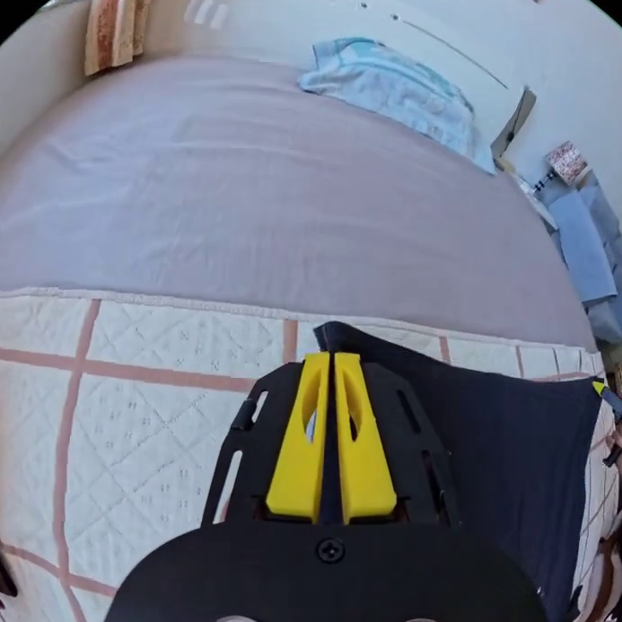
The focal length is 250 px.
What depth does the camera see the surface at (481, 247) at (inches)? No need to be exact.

18 inches

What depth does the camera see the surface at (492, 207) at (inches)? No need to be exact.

24 inches

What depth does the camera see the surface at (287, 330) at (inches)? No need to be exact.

9 inches

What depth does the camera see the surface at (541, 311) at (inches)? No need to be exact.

18 inches

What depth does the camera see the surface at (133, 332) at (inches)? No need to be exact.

8 inches

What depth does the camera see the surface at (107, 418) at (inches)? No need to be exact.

6 inches

